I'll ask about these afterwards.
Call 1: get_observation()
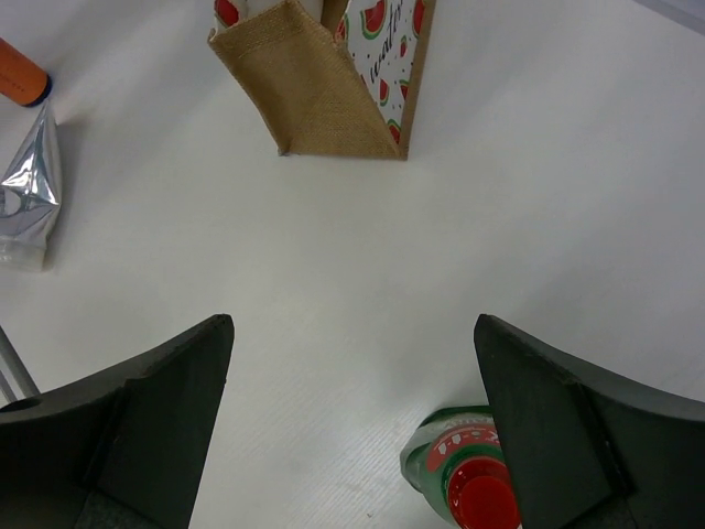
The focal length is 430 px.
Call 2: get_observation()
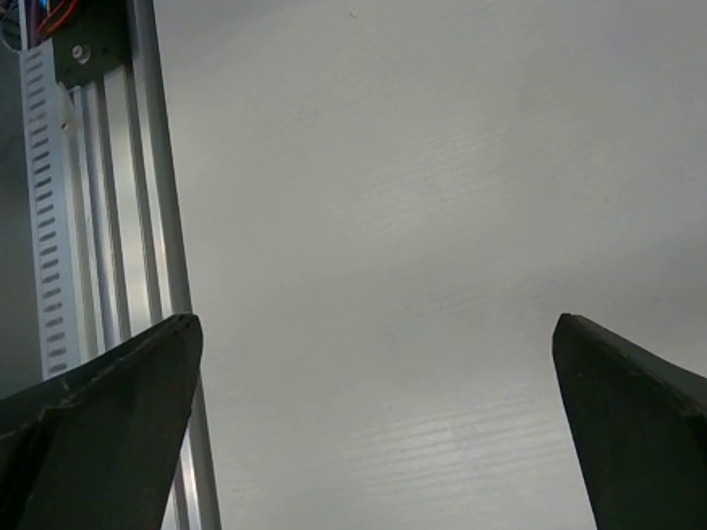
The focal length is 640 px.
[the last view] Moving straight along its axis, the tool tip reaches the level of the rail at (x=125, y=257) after 194 millimeters.
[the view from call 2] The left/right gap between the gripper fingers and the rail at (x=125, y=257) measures 174 millimeters left.
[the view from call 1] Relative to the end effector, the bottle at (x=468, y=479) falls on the right.
